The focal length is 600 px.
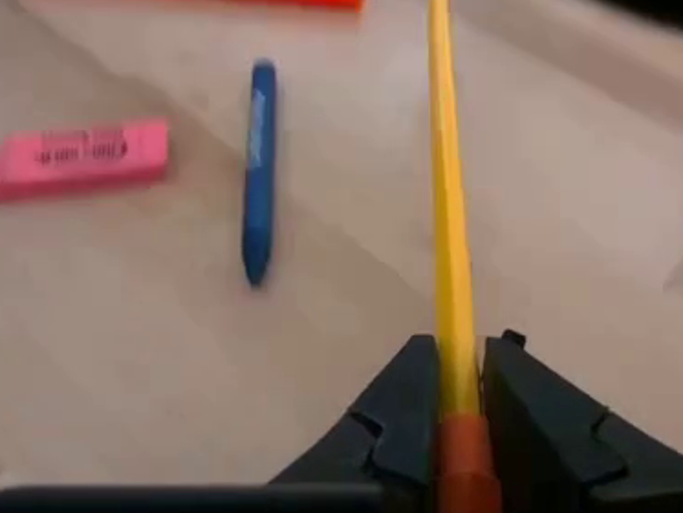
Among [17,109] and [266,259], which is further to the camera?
[17,109]

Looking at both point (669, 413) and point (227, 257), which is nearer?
point (669, 413)

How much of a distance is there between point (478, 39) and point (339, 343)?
14.0 centimetres

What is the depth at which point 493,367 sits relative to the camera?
92 mm

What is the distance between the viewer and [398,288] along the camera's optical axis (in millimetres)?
155

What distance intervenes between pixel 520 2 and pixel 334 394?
7.29 inches

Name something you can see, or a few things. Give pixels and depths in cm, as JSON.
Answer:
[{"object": "yellow pencil", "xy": [451, 217], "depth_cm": 12.5}, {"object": "pink eraser", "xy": [75, 158], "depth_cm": 17.7}]

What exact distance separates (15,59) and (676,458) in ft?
0.76

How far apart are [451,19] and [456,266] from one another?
150mm

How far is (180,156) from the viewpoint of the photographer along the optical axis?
0.608 feet

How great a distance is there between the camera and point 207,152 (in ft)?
0.61

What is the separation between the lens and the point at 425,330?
0.15 meters

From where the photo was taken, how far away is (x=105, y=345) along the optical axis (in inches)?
5.80

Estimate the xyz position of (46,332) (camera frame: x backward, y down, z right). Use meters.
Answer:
(-0.150, 0.018, -0.070)

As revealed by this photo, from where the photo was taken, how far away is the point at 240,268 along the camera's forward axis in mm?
160

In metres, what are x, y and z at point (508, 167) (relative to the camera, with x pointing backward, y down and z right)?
(-0.181, -0.028, 0.052)

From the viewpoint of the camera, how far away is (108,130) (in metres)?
0.18

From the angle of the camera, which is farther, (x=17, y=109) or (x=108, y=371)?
(x=17, y=109)
